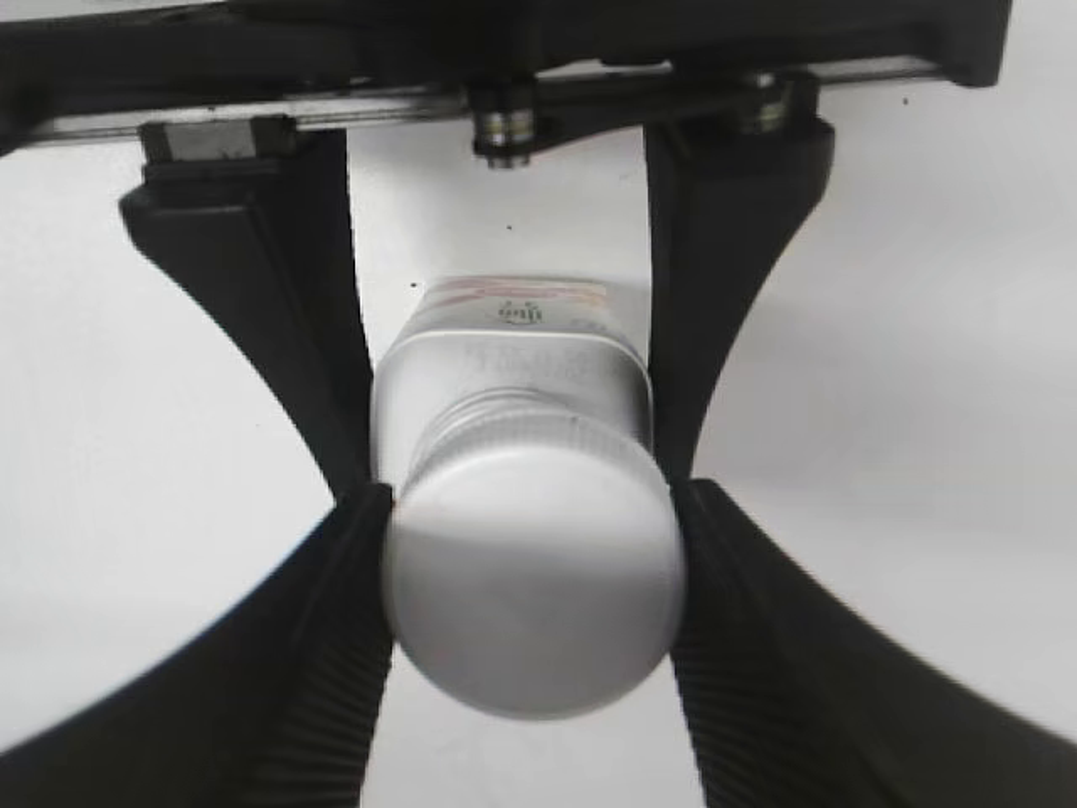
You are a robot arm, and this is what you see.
If the items were numbered upward starting from the bottom of the picture, which of the cap at <530, 571> or the bottle at <505, 354> gets the smaller number?
[A] the cap
[B] the bottle
A
In pixel coordinates where y counts downward from the top row, which of the bottle at <505, 354> or the cap at <530, 571> has the smaller y value?
[A] the cap
[B] the bottle
B
After exchanging the positions of the bottle at <505, 354> and the cap at <530, 571>, would the camera see the cap at <530, 571> as the more distant of the two?
[A] no
[B] yes
B
Does the cap at <530, 571> fall short of being as far from the camera as the bottle at <505, 354>?
[A] yes
[B] no
A
